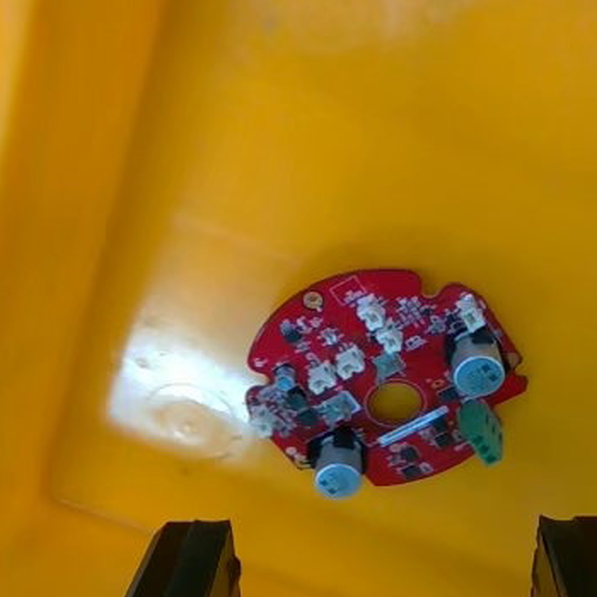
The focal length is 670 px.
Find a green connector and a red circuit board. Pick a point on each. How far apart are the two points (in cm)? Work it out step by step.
Green connector: pixel (478, 423), depth ≈ 22.6 cm
Red circuit board: pixel (321, 321), depth ≈ 21.9 cm
Difference across the image ≈ 6.3 cm
Depth difference = 22.6 − 21.9 = 0.7 cm
Distance = √(difference across the image² + depth difference²) = √(6.3² + 0.7²) = 6.3 cm
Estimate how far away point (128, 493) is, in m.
0.26
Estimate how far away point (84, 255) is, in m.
0.22
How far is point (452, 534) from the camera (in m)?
0.26
